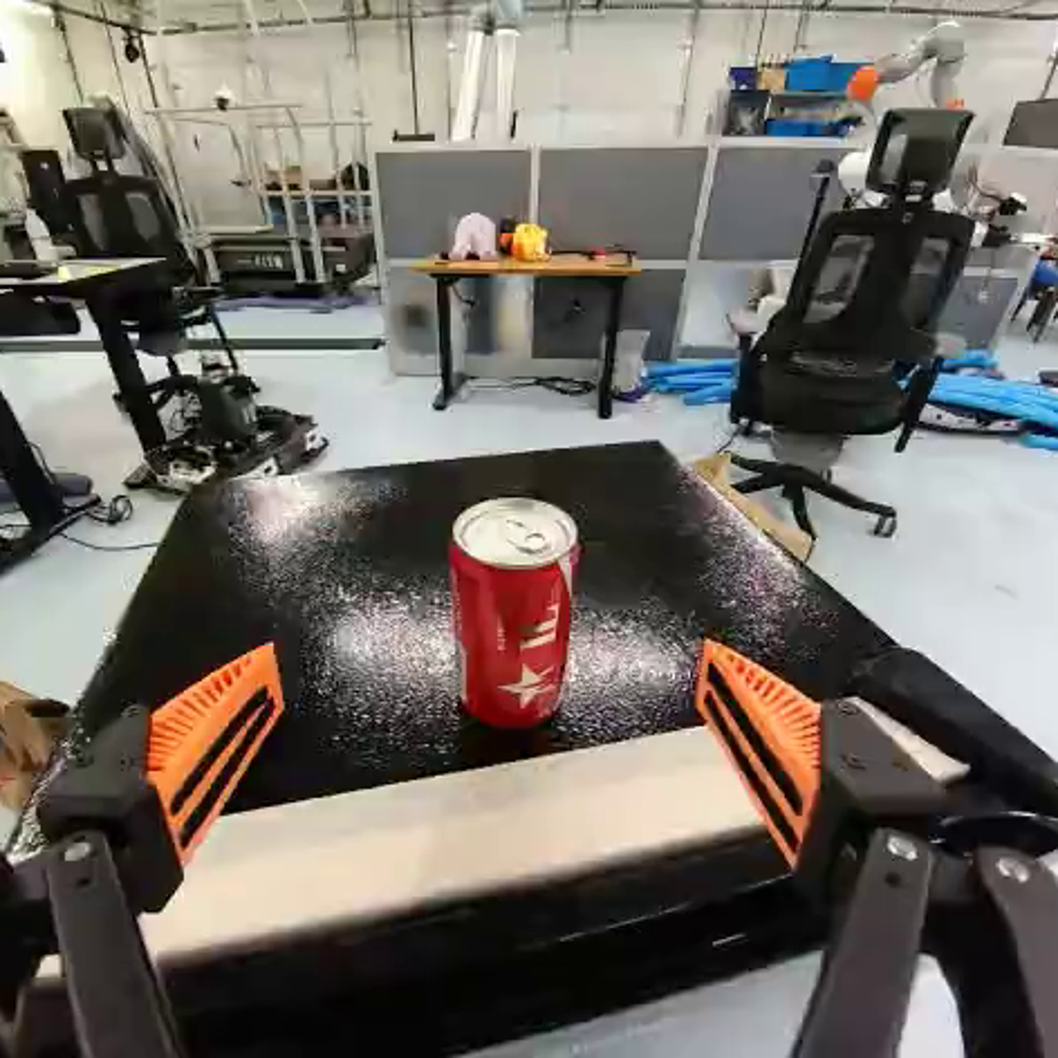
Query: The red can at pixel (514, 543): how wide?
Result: 2.0 inches wide.
